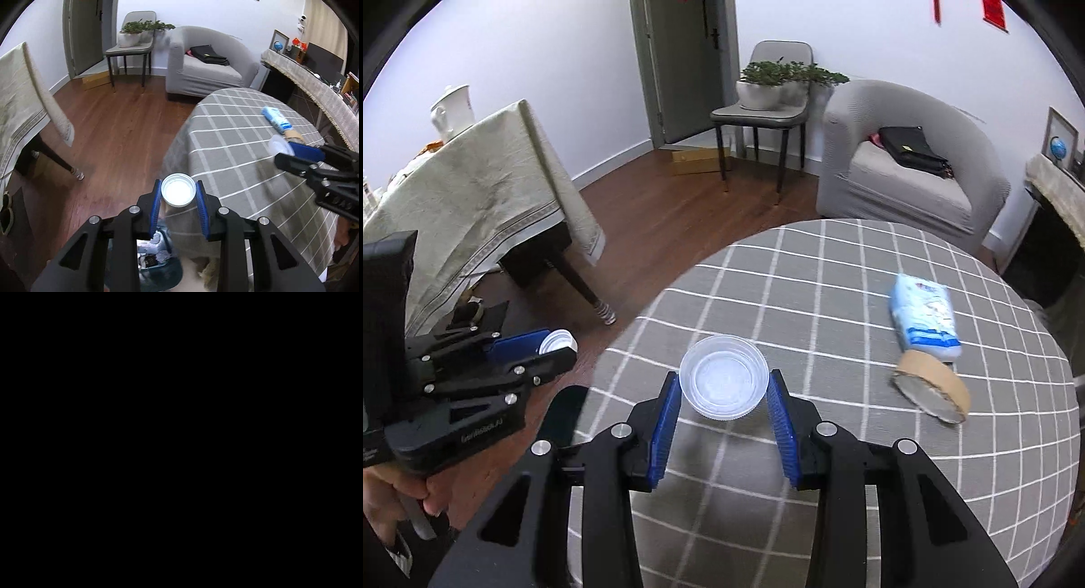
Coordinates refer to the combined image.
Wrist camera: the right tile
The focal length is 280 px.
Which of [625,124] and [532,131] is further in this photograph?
[625,124]

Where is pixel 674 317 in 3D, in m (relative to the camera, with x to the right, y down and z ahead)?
(-0.037, 0.009, 0.205)

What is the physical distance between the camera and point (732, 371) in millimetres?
118

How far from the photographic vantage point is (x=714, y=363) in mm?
120

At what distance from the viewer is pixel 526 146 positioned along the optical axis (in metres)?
0.36

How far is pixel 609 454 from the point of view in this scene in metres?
0.07

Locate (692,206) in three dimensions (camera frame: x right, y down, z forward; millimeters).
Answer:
(-154, -493, 1312)

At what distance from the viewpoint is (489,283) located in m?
1.10

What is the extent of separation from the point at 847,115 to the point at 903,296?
81.3 centimetres

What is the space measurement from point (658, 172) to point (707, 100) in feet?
3.96

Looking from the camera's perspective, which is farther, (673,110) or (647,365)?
(673,110)

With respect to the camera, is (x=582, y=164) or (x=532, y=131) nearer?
(x=532, y=131)

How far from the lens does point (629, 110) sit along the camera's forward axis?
1657 mm

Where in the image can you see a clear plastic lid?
[723, 383]

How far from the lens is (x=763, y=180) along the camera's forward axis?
4.742 ft

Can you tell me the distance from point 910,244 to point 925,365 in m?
0.17

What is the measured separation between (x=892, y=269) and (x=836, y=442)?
21.1 centimetres

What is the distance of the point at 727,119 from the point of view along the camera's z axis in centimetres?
106.2
